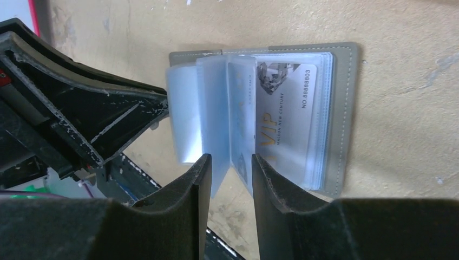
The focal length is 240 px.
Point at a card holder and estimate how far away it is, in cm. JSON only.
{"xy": [228, 70], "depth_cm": 17.1}
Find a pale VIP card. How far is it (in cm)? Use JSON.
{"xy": [286, 79], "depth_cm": 15.7}
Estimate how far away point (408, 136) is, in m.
0.134
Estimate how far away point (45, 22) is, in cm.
40.9
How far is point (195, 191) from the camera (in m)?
0.087
